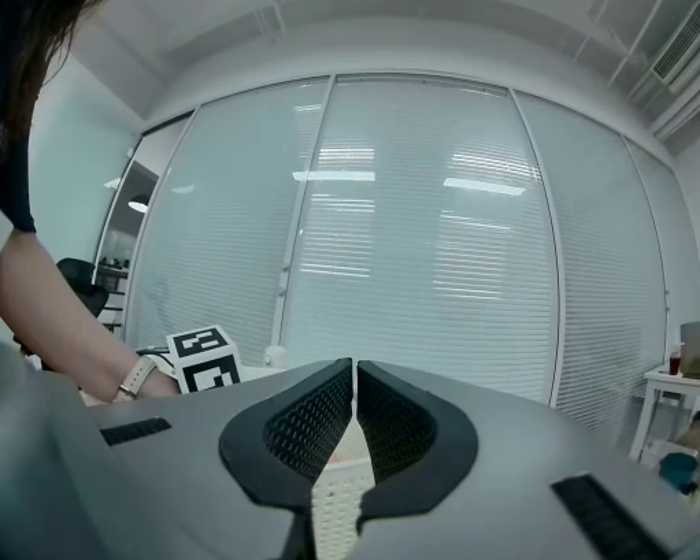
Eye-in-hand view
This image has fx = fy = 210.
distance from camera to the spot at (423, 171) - 74.4 cm
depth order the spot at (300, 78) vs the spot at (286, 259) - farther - The spot at (300, 78)
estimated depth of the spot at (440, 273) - 69.2 cm
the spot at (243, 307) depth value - 78.1 cm
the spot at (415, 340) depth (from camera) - 68.0 cm
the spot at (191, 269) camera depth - 84.8 cm
